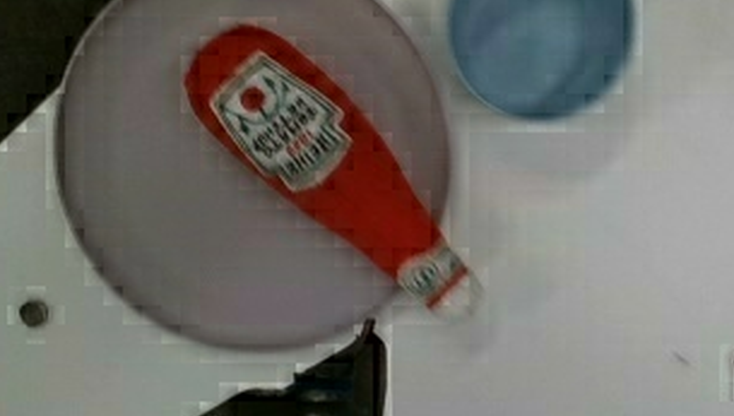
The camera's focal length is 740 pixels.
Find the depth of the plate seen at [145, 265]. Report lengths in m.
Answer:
0.438 m
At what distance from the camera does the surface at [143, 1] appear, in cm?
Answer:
43.0 cm
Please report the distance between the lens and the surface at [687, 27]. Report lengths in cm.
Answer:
45.5 cm
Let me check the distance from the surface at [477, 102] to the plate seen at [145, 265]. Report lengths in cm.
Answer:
21.9 cm
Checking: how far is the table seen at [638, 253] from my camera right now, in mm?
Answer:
446 mm
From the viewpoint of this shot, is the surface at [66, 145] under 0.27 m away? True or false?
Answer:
false
